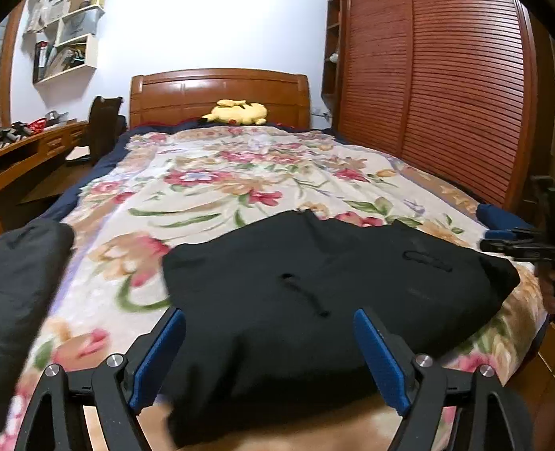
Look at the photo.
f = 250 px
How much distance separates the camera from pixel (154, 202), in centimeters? About 46.1 cm.
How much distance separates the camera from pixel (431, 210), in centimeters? About 55.9 cm.
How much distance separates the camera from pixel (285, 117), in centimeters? About 168.2 cm.
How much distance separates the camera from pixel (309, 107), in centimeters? About 172.1 cm.
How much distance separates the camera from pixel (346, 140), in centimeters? About 141.6 cm.
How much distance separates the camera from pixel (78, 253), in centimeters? About 29.2 cm.
